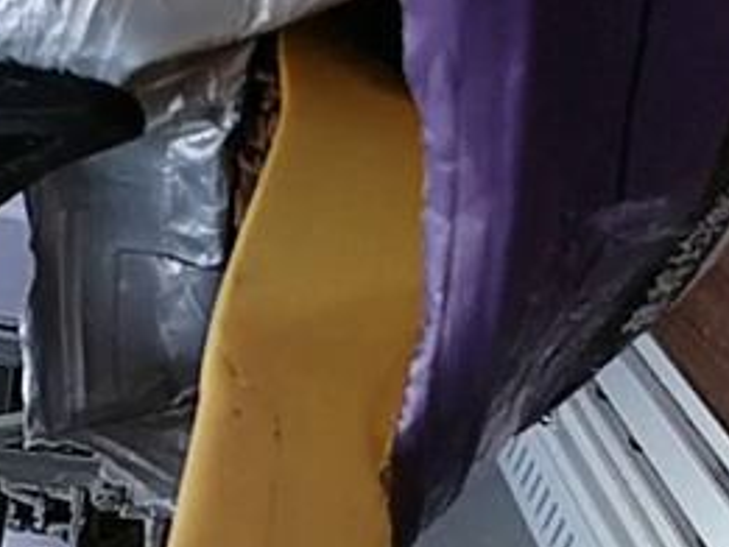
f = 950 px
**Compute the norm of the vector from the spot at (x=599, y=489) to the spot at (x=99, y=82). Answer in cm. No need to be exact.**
35cm.

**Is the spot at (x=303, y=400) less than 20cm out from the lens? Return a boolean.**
True

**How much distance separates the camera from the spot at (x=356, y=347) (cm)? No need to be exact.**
11cm.

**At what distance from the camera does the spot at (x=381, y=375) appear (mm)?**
114mm.

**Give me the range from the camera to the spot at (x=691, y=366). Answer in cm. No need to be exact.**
38cm.

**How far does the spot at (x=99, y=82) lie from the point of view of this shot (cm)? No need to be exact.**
14cm.

